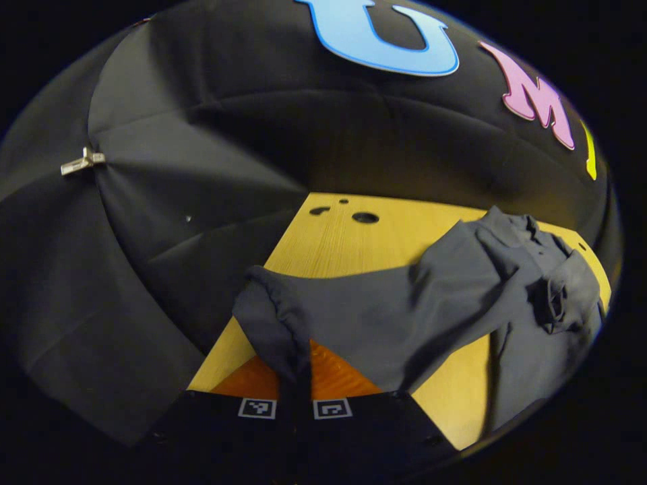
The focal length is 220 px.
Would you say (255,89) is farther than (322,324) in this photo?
Yes

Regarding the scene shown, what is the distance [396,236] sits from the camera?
0.347 m

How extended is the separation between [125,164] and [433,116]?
0.621 m

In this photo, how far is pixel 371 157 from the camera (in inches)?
16.66

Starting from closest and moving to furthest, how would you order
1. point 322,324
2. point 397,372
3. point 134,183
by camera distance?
point 397,372, point 322,324, point 134,183

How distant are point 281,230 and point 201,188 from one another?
22.3 cm

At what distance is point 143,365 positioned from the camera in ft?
0.845

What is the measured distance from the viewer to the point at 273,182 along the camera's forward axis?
0.471 meters

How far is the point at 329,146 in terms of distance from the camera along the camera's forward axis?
411mm

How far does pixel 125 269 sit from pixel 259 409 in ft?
1.488

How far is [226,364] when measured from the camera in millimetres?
144

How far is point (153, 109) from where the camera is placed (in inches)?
10.01

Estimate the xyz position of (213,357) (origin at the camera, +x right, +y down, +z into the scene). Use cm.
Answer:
(-9.5, 11.8, 15.0)

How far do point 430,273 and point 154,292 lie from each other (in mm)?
537

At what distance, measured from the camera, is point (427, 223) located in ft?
1.298

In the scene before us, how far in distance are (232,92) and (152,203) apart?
0.307 metres

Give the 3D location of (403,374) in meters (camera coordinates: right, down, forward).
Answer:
(0.069, 0.118, 0.135)

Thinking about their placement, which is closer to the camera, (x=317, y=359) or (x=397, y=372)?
(x=317, y=359)

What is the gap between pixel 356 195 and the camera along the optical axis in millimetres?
506

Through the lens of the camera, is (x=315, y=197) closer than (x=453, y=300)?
No

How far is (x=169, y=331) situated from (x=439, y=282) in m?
0.543

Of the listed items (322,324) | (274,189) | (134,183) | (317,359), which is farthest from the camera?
(274,189)

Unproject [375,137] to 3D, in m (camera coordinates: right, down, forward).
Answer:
(0.110, -0.240, 0.381)
